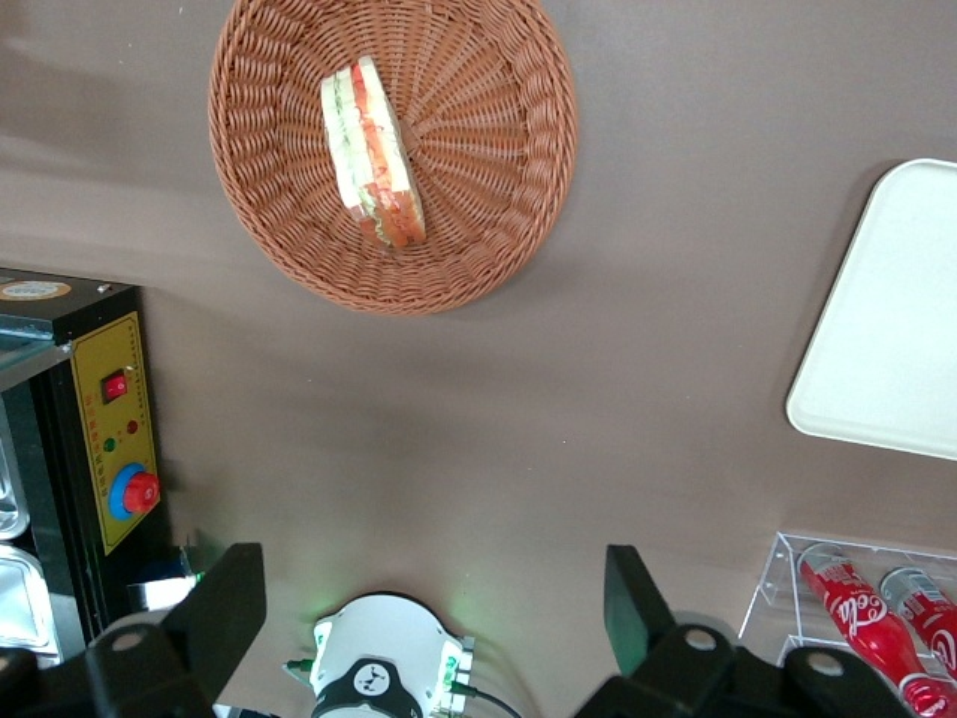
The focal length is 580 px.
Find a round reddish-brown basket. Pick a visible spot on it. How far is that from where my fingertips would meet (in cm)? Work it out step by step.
Where the fingertips would meet: pixel (439, 552), depth: about 16.3 cm
Round reddish-brown basket: pixel (492, 225), depth: about 51.8 cm
Ahead = object depth - fingertip depth = 51.8 - 16.3 = 35.5 cm
Right of the fingertips: about 2.1 cm
Down from the fingertips: about -17.9 cm
Distance = sqrt(ahead^2 + right^2 + down^2) = sqrt(35.5^2 + 2.1^2 + (-17.9)^2) = 39.8 cm
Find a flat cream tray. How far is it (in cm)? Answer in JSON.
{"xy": [897, 314], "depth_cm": 53.6}
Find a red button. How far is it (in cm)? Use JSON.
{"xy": [141, 492], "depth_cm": 59.4}
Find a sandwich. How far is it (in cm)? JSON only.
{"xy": [374, 151], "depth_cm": 41.8}
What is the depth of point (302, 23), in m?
0.469
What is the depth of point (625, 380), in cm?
58.3
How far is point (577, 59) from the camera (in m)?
0.475
